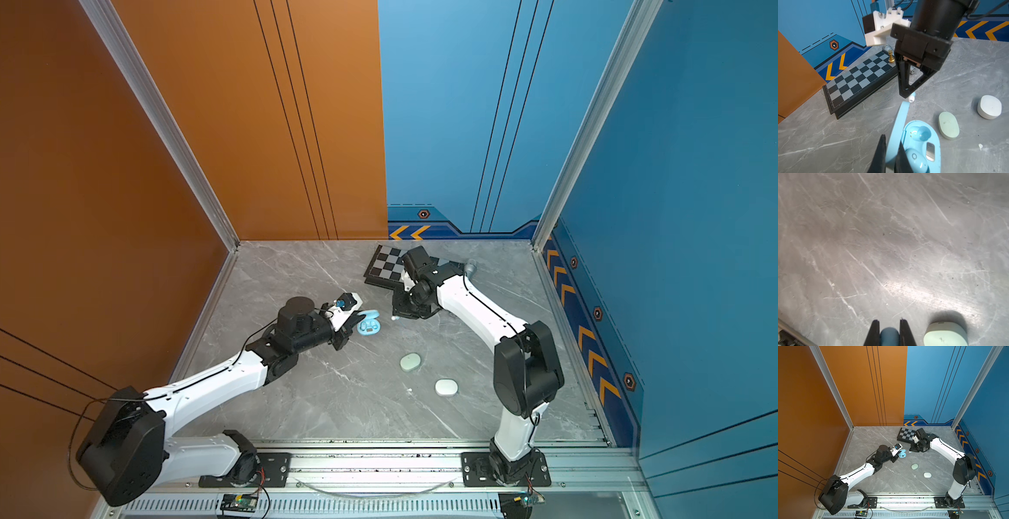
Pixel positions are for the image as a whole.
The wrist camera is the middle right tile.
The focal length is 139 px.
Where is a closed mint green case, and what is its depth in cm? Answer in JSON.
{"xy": [946, 342], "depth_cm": 18.8}
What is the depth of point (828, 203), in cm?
27.7
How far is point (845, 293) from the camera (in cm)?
29.8
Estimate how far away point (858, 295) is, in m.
0.282
